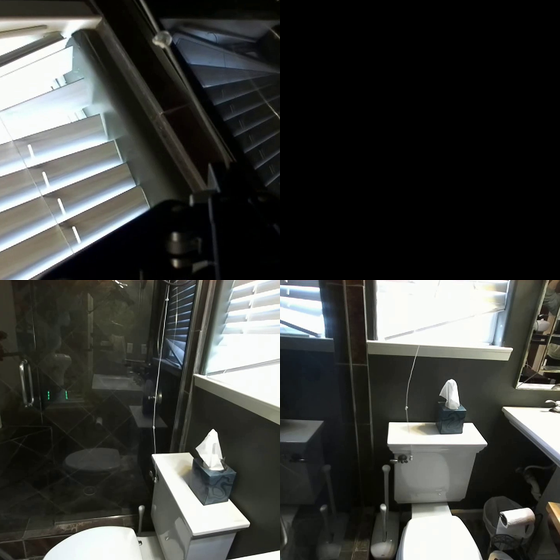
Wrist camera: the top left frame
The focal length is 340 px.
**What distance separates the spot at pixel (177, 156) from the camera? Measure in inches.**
22.1

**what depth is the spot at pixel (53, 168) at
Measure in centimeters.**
49.4

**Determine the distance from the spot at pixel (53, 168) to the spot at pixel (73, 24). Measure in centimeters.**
24.7

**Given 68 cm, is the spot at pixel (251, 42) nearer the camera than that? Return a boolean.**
False

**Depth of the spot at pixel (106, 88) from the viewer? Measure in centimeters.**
58.5

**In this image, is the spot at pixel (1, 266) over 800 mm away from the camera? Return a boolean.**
False

